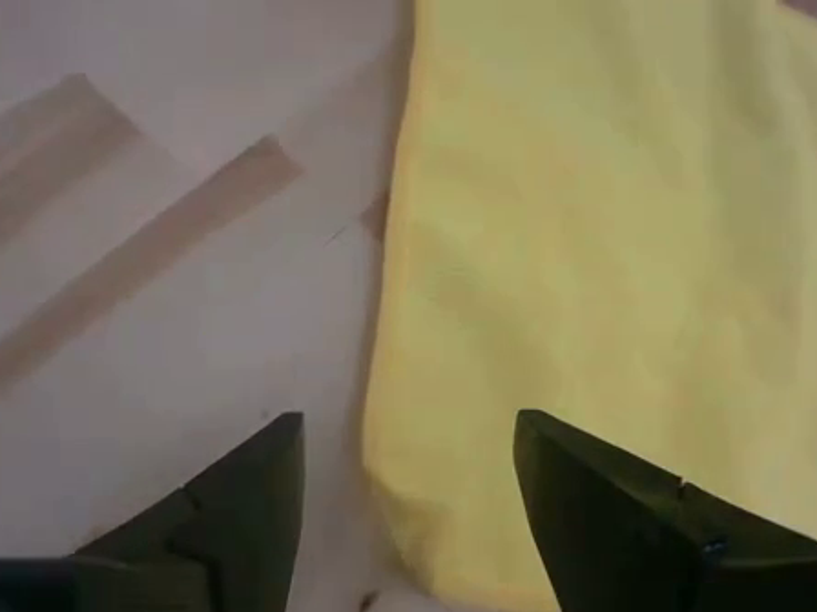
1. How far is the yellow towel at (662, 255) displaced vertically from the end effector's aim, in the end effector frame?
Up by 1.0 cm
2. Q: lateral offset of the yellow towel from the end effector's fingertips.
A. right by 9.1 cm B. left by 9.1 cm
A
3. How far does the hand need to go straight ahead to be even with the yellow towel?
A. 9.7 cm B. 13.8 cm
A
